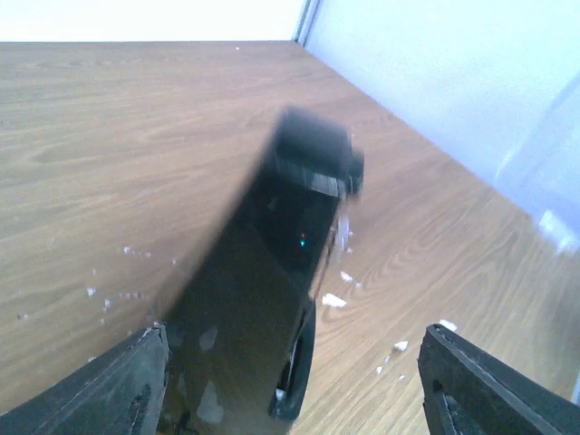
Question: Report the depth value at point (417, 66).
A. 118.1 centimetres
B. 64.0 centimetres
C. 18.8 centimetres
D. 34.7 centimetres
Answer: B. 64.0 centimetres

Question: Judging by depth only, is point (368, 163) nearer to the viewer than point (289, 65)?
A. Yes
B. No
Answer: A. Yes

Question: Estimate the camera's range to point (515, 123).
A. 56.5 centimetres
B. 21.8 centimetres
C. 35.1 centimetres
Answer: A. 56.5 centimetres

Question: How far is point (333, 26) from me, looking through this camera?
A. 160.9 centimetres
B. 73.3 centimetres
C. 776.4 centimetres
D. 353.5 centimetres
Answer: B. 73.3 centimetres

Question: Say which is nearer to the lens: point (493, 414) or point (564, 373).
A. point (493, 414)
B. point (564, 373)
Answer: A. point (493, 414)

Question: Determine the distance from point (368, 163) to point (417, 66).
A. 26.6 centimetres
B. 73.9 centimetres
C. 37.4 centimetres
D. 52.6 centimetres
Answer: A. 26.6 centimetres

